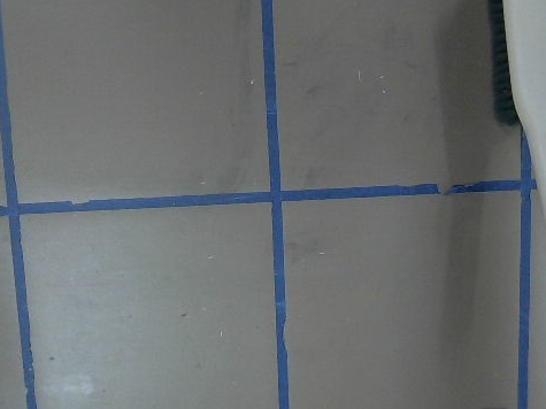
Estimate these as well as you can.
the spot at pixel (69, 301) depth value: 20 inches
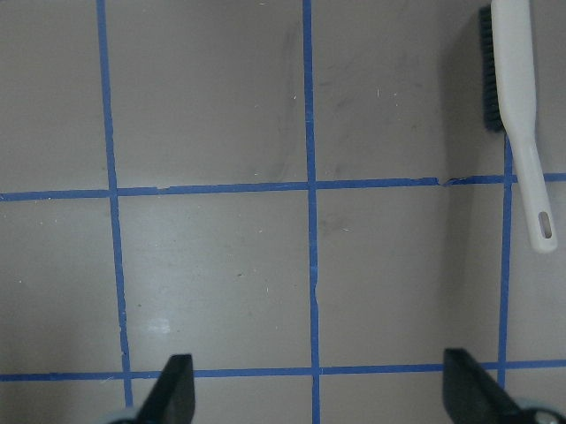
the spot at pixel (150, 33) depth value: 19 inches
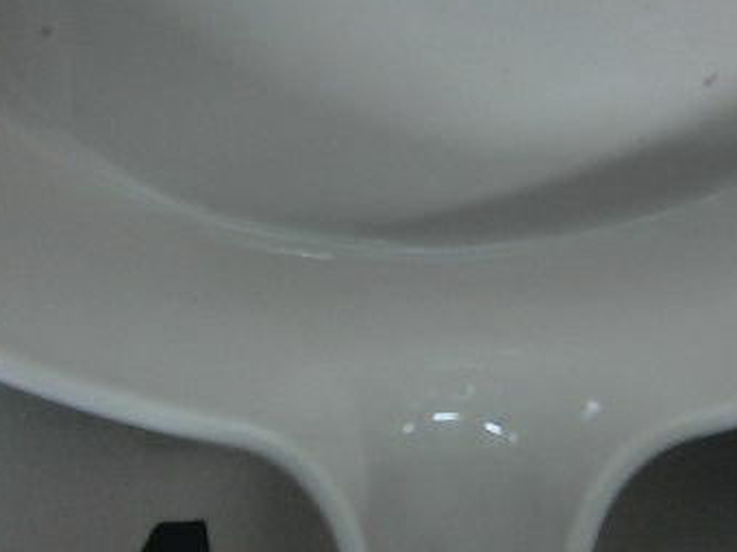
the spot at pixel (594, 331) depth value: 6 inches
